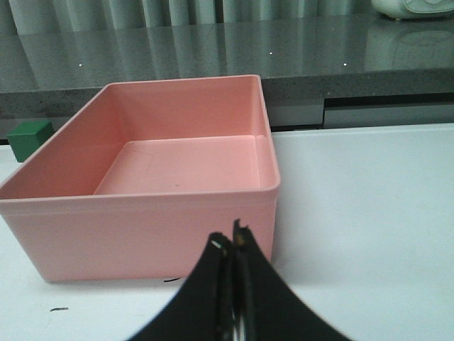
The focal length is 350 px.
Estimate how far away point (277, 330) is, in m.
0.06
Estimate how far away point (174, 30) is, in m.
1.03
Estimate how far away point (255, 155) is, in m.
0.52
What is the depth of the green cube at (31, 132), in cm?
53.7
